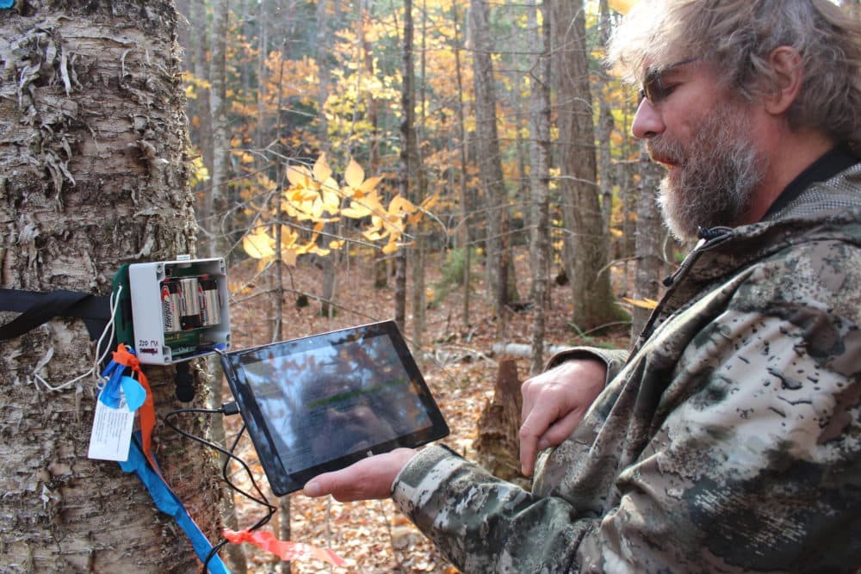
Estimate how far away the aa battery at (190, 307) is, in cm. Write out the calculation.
Endpoints: (189, 278), (191, 329)
True span ~ 14.2 cm
Span in the image = sqrt((191 - 189)**2 + (329 - 278)**2) = 51 px
Focal length ~ 600 px
Distance = focal length * true span / span in the image = 600 * 14.2 / 51 = 167.1 cm
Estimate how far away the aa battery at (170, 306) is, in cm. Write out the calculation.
Endpoints: (169, 280), (173, 332)
True span ~ 13.9 cm
Span in the image = sqrt((173 - 169)**2 + (332 - 280)**2) = 52 px
Distance = focal length * true span / span in the image = 600 * 13.9 / 52 = 160.4 cm
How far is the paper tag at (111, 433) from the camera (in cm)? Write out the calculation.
Endpoints: (122, 397), (111, 461)
True span ~ 16.9 cm
Span in the image = sqrt((122 - 111)**2 + (461 - 397)**2) = 65 px
Distance = focal length * true span / span in the image = 600 * 16.9 / 65 = 156.0 cm
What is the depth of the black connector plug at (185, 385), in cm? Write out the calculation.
Endpoints: (183, 361), (186, 403)
True span ~ 11.9 cm
Span in the image = sqrt((186 - 183)**2 + (403 - 361)**2) = 42 px
Distance = focal length * true span / span in the image = 600 * 11.9 / 42 = 170.0 cm
